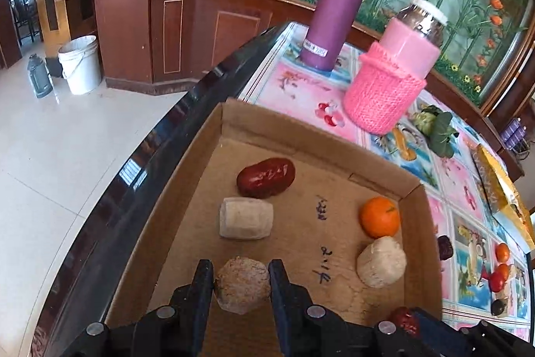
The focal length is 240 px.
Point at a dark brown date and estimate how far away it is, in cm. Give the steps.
Pixel: (268, 178)
Opposite edges: (260, 162), (272, 195)
Apparent size = √((272 - 260)² + (195 - 162)²) = 35 px
Real size ≈ 2.5 cm
Depth = focal length · real size / apparent size = 240 · 2.5 / 35 = 17.1 cm
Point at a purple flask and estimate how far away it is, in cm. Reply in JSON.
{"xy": [326, 36], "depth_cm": 28.3}
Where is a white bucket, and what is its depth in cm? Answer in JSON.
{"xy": [77, 56], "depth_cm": 103.5}
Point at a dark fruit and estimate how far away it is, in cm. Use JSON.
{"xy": [442, 243], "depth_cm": 18.5}
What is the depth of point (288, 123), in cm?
18.2
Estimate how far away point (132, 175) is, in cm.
18.2
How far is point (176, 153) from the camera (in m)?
0.196
